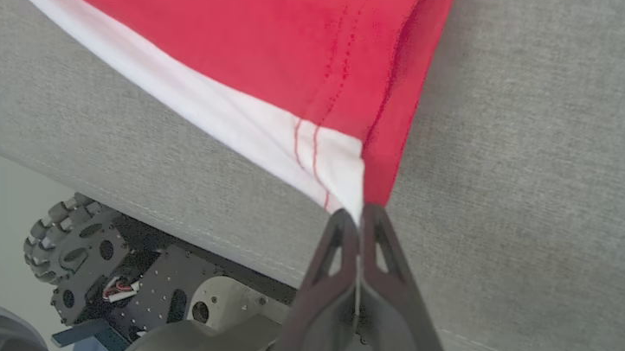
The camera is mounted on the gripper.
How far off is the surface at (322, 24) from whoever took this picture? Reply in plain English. Around 13.3 centimetres.
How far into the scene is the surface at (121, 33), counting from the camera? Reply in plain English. That's 17.0 centimetres.
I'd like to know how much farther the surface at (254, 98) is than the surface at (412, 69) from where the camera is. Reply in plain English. About 2.1 centimetres.
